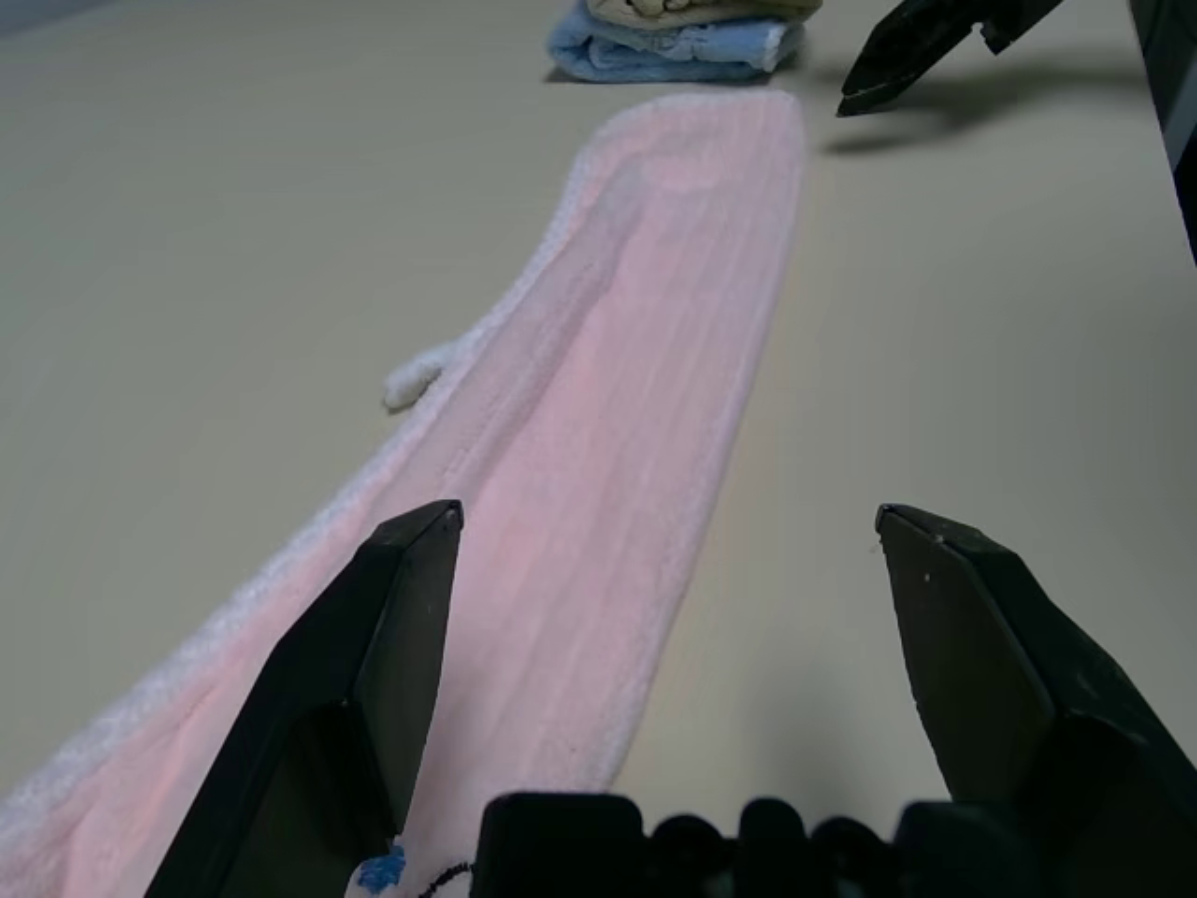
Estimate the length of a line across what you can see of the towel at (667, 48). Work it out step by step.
Real span ≈ 15.8 cm
Opposite edges: (551, 37), (781, 59)
Span in pixels = sqrt((781 - 551)^2 + (59 - 37)^2) = 231 px
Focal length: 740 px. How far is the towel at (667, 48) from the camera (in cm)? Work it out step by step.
Depth = focal length * real span / span in pixels = 740 * 15.8 / 231 = 50.6 cm
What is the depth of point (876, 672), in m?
0.176
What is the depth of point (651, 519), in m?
0.209
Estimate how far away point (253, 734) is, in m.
0.071
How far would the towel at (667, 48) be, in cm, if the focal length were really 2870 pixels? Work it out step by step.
Depth = focal length * real span / span in pixels = 2870 * 15.8 / 231 = 196.3 cm
